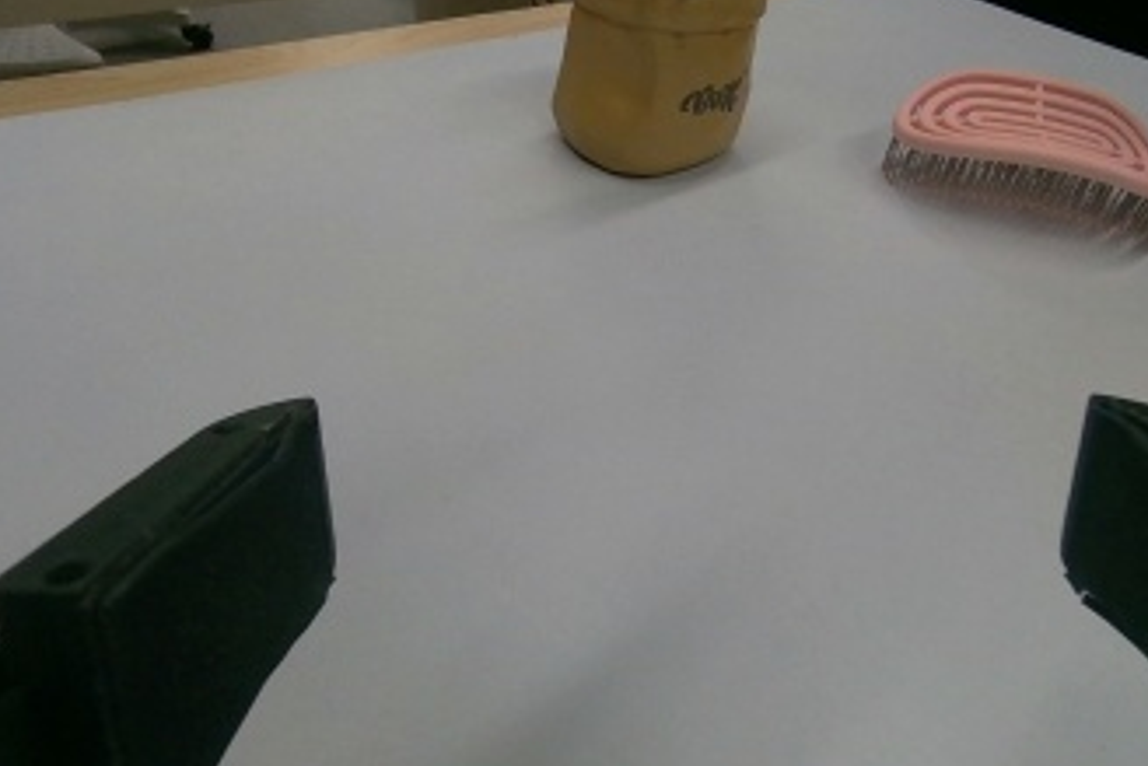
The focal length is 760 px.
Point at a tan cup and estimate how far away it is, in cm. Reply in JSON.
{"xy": [659, 43], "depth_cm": 28.3}
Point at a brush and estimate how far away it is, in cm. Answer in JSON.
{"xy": [1020, 141], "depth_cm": 31.1}
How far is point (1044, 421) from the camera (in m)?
0.231
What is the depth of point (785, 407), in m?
0.224
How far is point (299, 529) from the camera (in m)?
0.080
